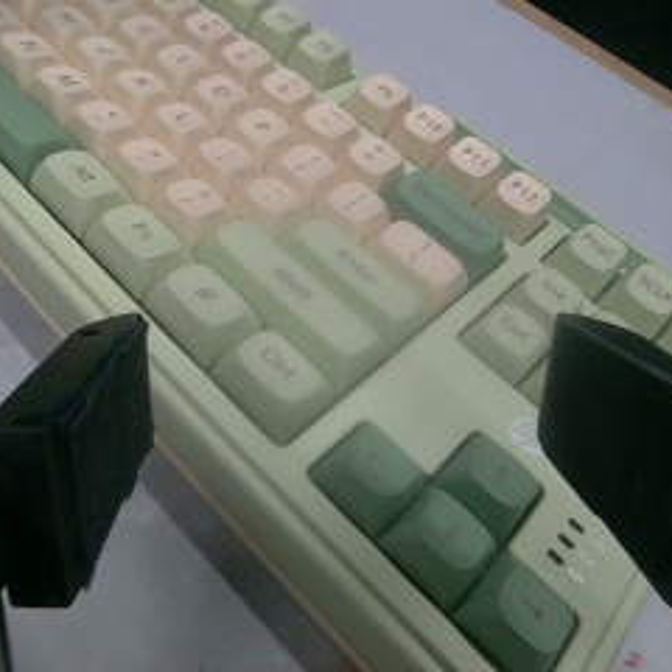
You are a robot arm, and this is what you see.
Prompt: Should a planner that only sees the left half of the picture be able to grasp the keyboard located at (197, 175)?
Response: Yes

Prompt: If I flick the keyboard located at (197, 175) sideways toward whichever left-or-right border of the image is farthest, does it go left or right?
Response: Right

